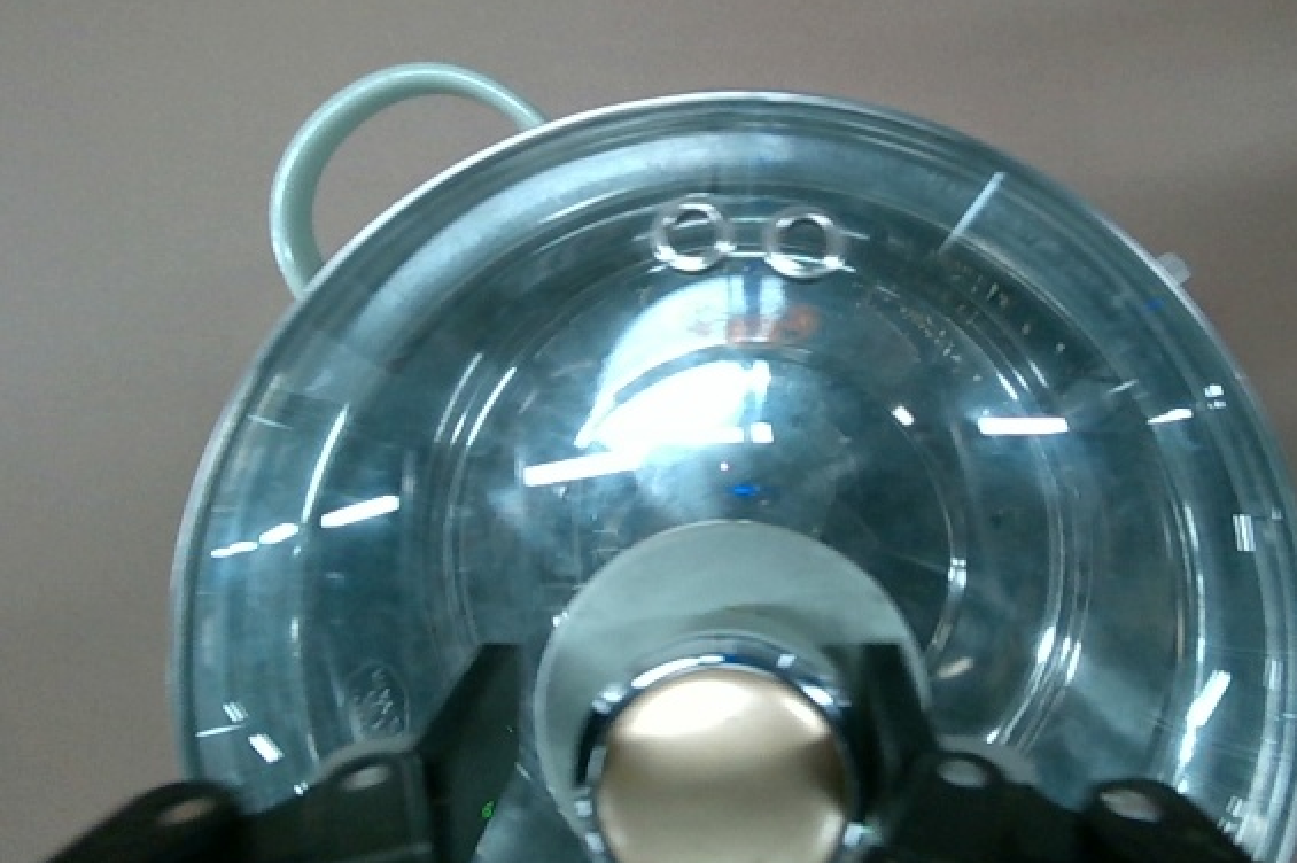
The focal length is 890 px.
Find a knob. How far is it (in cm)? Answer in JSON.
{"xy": [724, 779], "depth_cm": 12.9}
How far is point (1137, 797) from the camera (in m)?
0.104
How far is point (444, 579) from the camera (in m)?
0.205
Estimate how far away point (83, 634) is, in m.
0.329
